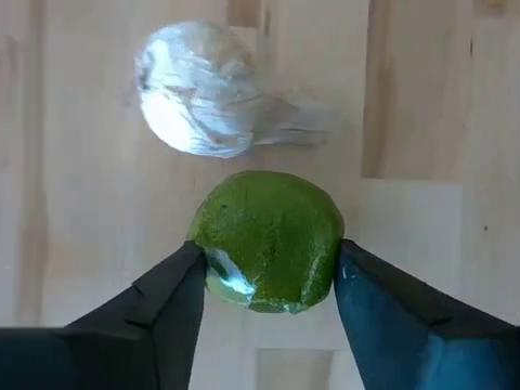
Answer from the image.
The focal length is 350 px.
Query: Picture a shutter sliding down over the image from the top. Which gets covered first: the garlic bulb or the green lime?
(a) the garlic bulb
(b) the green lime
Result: a
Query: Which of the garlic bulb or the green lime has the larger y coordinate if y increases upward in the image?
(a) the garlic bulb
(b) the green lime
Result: a
